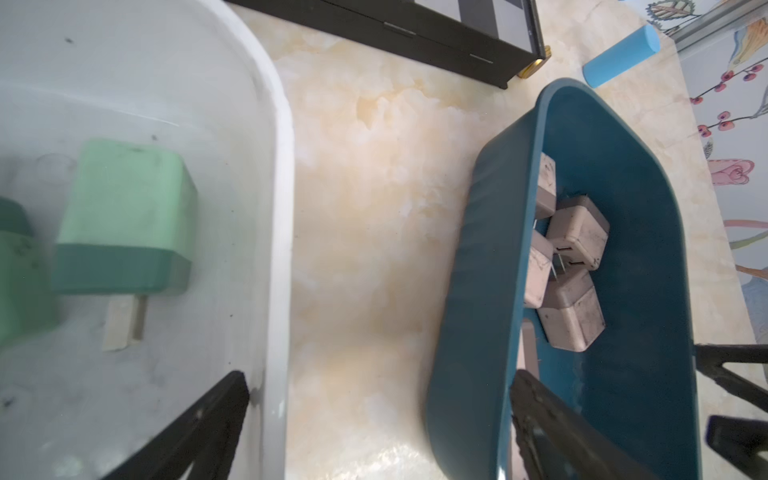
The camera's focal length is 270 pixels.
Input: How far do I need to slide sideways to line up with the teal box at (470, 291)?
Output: Right by 50 mm.
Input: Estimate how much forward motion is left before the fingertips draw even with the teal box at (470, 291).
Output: 60 mm.
